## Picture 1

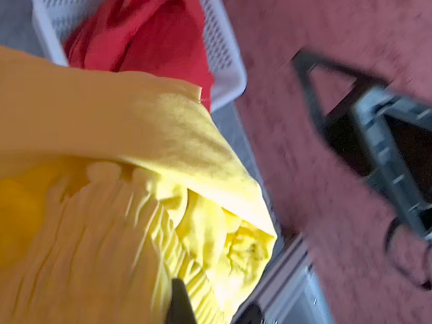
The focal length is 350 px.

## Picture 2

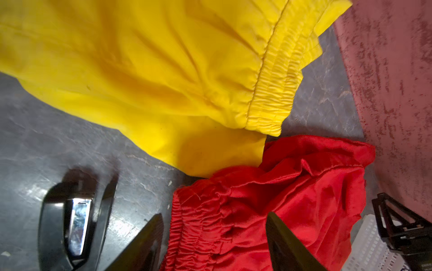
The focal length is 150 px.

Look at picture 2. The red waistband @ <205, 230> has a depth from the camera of 5.7 inches.
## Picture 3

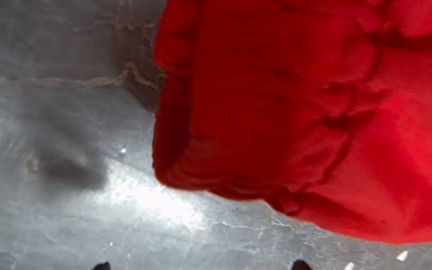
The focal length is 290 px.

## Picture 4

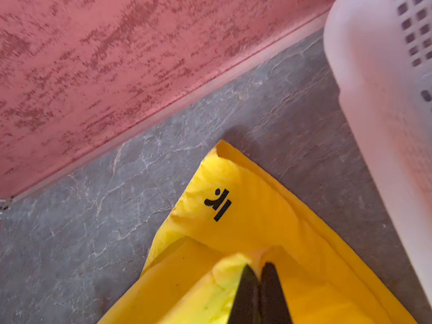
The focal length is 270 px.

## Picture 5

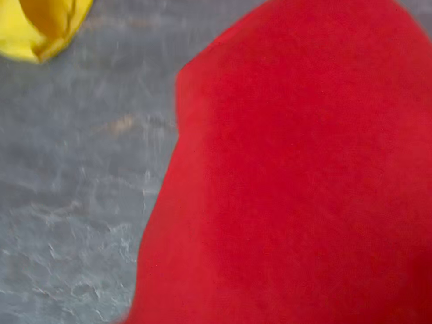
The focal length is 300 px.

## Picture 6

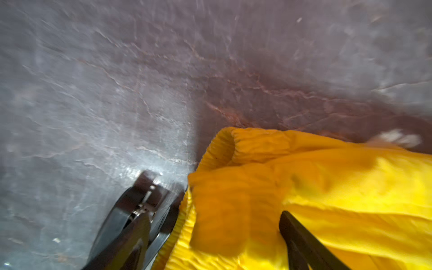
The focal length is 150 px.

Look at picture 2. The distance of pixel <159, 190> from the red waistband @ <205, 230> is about 2.9 inches.
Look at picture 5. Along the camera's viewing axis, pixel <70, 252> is 10.7 inches out.
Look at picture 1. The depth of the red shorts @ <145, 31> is 18.6 inches.
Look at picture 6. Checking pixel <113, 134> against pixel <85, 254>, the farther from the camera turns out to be pixel <85, 254>.
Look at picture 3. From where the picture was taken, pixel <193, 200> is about 5.3 inches away.
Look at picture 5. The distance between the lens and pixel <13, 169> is 12.0 inches.
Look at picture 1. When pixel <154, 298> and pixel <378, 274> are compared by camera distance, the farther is pixel <378, 274>.
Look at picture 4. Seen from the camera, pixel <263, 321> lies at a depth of 2.8 inches.
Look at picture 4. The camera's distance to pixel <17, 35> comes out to 11.1 inches.
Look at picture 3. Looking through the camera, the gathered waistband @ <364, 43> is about 2.8 inches away.
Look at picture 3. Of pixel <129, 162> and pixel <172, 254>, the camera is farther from pixel <172, 254>.
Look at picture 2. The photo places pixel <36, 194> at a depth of 5.3 inches.
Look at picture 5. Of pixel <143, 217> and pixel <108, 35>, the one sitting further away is pixel <108, 35>.
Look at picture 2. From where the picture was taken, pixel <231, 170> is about 6.9 inches away.
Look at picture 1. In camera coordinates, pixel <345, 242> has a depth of 32.9 inches.
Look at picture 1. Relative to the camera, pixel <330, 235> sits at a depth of 33.5 inches.
